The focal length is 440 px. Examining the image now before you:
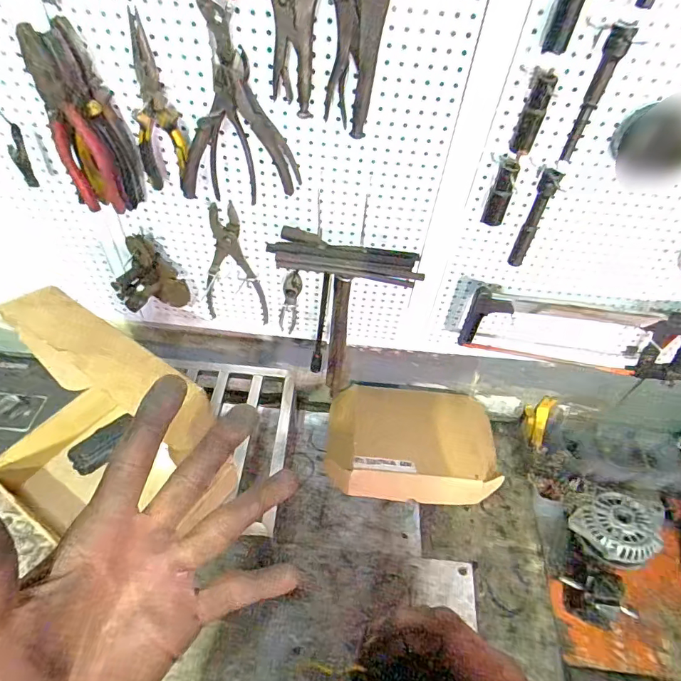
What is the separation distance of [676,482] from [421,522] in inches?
25.84

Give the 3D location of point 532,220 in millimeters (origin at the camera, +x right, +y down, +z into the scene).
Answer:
(244, -153, 565)

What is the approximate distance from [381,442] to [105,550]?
735 mm

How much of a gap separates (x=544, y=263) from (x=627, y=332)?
0.254 metres

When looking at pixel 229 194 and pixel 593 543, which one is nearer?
pixel 229 194

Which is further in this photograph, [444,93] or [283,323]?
[283,323]

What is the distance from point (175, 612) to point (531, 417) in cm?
98.6

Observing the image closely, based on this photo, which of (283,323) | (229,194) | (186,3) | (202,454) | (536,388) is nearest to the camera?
(202,454)

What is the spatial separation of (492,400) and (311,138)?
0.771 m

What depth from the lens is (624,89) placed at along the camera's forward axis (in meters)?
0.490

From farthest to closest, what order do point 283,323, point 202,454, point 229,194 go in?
point 283,323, point 229,194, point 202,454

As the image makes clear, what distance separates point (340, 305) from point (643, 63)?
1.503ft

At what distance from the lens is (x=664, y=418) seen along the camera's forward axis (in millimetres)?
1007

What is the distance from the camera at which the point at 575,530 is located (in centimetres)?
89.5

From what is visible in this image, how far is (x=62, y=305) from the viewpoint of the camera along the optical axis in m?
0.528

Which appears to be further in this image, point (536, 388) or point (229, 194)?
point (536, 388)

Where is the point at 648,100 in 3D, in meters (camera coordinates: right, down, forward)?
(0.344, -0.268, 0.496)

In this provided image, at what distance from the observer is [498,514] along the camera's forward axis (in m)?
0.926

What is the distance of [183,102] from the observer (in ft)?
1.750

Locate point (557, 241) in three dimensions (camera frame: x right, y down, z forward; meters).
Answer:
(0.313, -0.142, 0.642)

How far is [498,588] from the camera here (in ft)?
2.738

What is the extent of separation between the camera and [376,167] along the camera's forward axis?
22.65 inches

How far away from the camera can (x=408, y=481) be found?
889 mm
